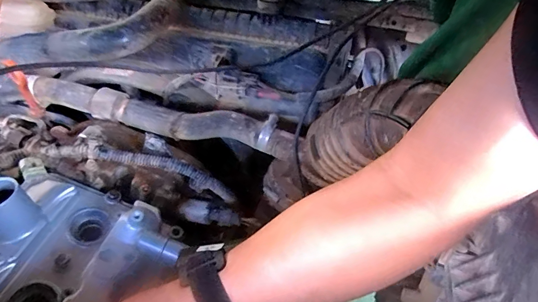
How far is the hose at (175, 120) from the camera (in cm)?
48.7
